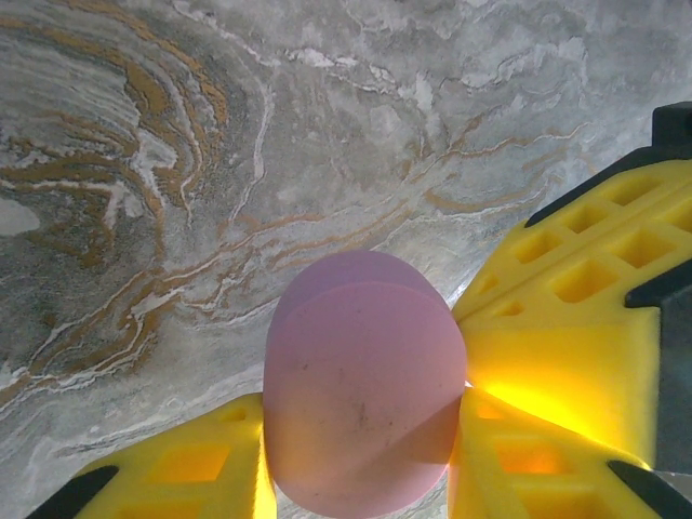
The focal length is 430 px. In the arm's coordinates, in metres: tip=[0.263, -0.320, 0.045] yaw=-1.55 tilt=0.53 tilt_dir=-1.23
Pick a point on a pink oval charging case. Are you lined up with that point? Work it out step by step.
Pink oval charging case: at (366, 378)
Going straight down, the gripper lands at: (357, 419)
Error right in the picture ≈ -0.004 m
Error up in the picture ≈ 0.017 m
Picture right, in the arm's axes = (cos(yaw), sin(yaw)) = (cos(-1.55), sin(-1.55)) = (0.021, -1.000)
Picture up, in the arm's axes = (-sin(yaw), cos(yaw)) = (1.000, 0.021)
Move = error right · picture right + error up · picture up = -0.004 · (0.021, -1.000) + 0.017 · (1.000, 0.021) = (0.017, 0.004) m
New position = tip + move = (0.263, -0.320) + (0.017, 0.004) = (0.280, -0.316) m
Length of the move = √(0.017² + 0.004²) = 0.017 m
Lined up (within 0.02 m)? 0.017 < 0.02, so yes
